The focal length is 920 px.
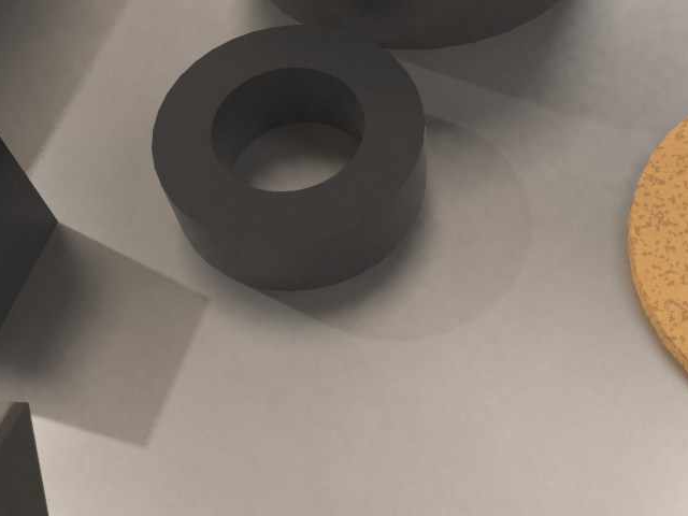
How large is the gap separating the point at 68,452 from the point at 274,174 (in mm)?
73

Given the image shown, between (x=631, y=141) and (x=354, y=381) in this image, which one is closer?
(x=354, y=381)

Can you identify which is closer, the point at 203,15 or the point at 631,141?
the point at 631,141

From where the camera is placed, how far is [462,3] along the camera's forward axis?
0.211m

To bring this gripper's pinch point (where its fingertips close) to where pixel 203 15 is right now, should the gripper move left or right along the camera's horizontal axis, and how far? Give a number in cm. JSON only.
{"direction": "left", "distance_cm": 4.9}

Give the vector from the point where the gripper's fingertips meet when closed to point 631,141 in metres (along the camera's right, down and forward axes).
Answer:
(0.051, -0.050, 0.097)

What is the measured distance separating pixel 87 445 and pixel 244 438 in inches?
1.21

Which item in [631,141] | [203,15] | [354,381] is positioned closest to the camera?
[354,381]

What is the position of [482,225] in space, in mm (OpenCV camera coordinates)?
(30, -7, 197)

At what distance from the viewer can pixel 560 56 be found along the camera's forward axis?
218 mm

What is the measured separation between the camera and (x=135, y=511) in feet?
0.570

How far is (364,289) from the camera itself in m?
0.192

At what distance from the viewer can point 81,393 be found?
18.7cm

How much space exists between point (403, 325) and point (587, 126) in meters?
0.064

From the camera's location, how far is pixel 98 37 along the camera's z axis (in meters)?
0.235

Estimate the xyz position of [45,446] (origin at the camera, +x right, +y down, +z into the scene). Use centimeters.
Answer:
(-5.8, 3.7, 18.2)

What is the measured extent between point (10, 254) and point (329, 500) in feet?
0.273

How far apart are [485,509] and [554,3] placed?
0.413 ft

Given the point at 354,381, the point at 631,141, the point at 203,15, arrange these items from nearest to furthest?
the point at 354,381, the point at 631,141, the point at 203,15

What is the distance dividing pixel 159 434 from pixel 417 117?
8.1 centimetres

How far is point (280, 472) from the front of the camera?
0.175m

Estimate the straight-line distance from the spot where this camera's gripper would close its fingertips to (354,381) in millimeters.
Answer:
75

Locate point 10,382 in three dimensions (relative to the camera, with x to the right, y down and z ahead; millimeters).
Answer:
(-67, 25, 189)

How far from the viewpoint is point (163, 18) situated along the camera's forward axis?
23.6cm

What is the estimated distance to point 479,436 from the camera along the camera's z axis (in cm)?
17.4
